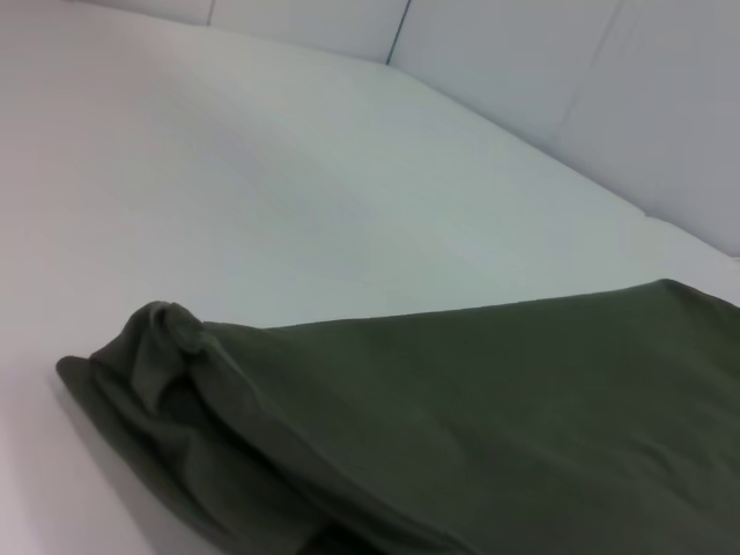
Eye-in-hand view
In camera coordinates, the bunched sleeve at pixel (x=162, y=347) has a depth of 31.1 cm.
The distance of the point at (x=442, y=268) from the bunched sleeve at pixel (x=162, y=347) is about 29.6 cm.
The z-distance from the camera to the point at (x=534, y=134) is 113.2 cm.
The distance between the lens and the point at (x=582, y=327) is 52.2 cm.
